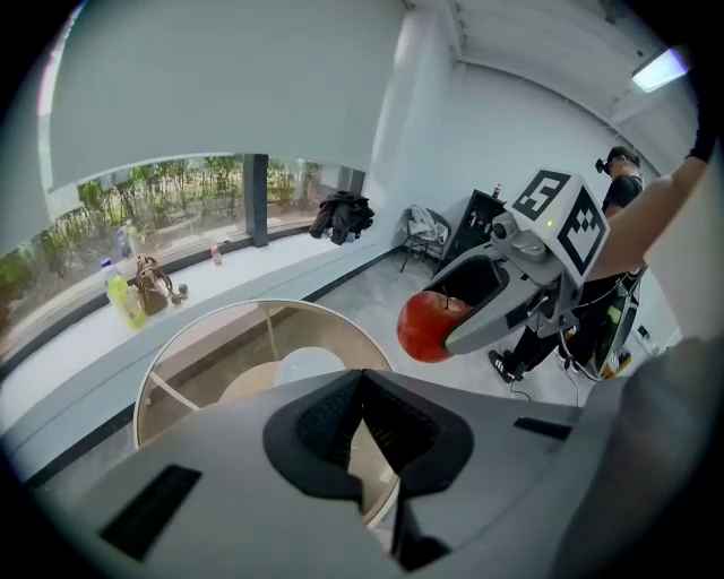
Looking through the camera, the spot at x=436, y=295 is about 0.18 m away.
The spot at x=391, y=296 and the spot at x=358, y=307 differ in depth, and the closer of them is the spot at x=358, y=307.
The distance from the camera to the spot at x=398, y=279 minus the distance to the spot at x=338, y=283 comes out to 0.36 m.
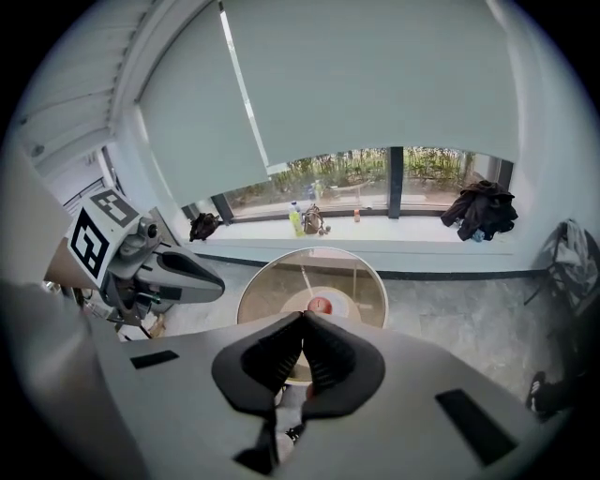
Looking through the camera, the spot at x=238, y=261 is about 1.64 m away.
The spot at x=262, y=217 and the spot at x=382, y=176 differ in depth, and the closer of them is the spot at x=382, y=176.
